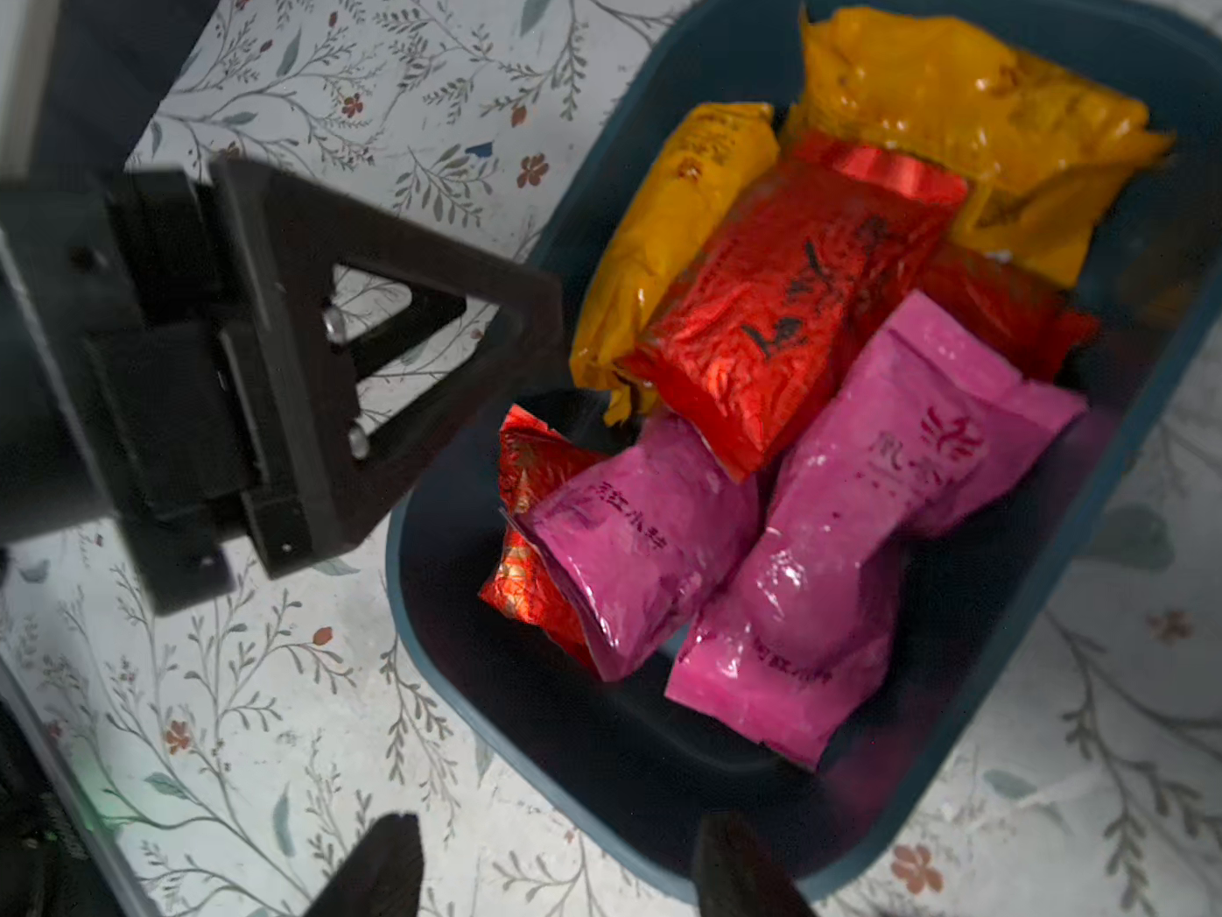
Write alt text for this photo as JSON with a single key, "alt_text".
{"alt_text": "Red, pink and yellow foil packets in a dark blue-green bin on a floral-patterned surface, with a black robot gripper beside it."}
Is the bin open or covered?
Open
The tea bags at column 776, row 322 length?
0.096 m
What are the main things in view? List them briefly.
Shiny packets, a dark bin, a black gripper, floral-patterned surface
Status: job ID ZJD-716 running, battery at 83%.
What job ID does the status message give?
ZJD-716
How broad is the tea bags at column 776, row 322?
0.051 m
